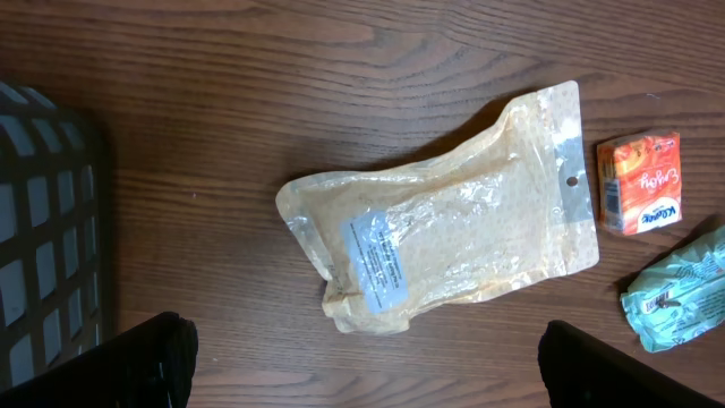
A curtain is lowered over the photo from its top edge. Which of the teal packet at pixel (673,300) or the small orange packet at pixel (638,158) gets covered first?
the small orange packet
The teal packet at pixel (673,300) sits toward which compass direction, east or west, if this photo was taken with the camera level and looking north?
east
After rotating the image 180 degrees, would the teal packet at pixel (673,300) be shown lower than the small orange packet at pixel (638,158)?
no
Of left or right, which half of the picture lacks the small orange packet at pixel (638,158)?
left
